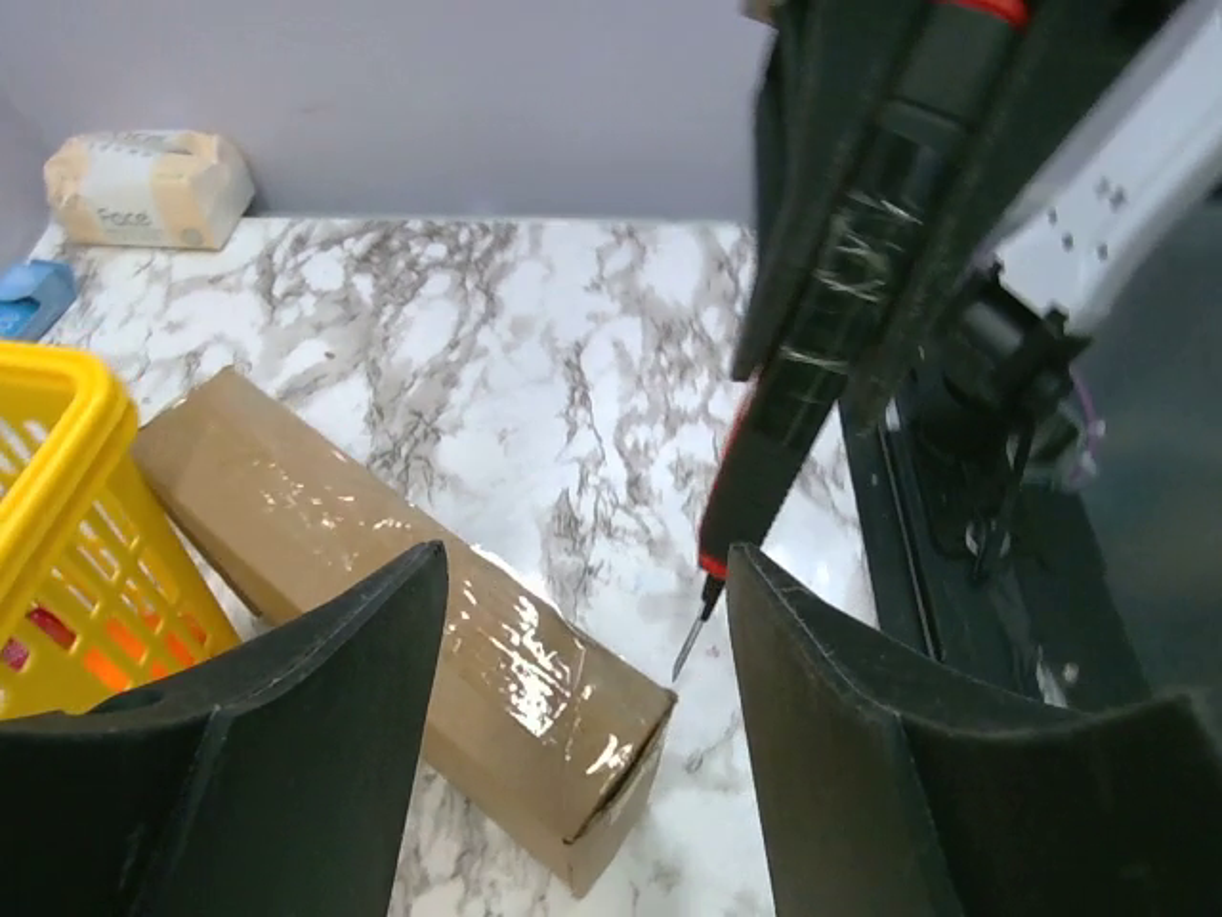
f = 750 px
> Which is it in the photo: is the basket at 107,610 up or down from the box at 167,190?
Down.
> In the robot's view, is the box at 167,190 wider than 5.7 cm? (Y/N)
Y.
> depth check: moving the box at 167,190 to the basket at 107,610, does it go closer to the camera or farther from it?
Closer.
